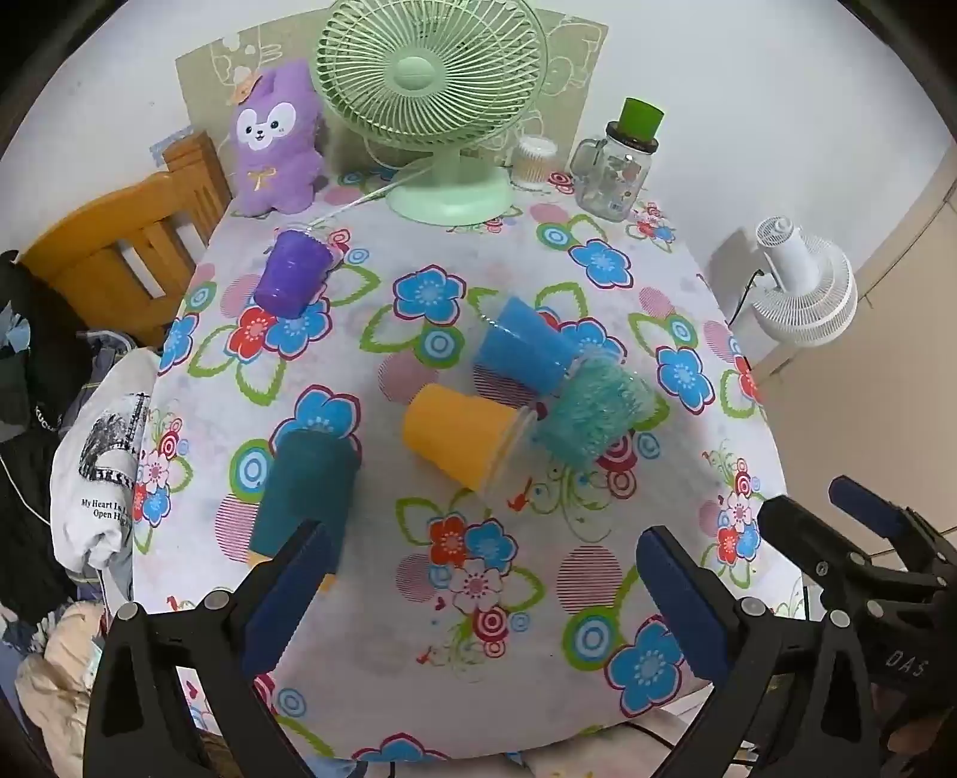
If a cloth is pulled across the picture starting from the right edge, which gets covered first: the blue cup near (523, 349) or the purple plush toy? -> The blue cup
Which side of the purple plush toy, right or left from the camera's view, can a gripper come in from sideways with no risk of bumping the orange cup near (463, 433)? -> Left
Once the picture is rotated 180 degrees, which would have the smaller top-origin y pixel value, the blue cup near (523, 349) or the purple plush toy? -> The blue cup
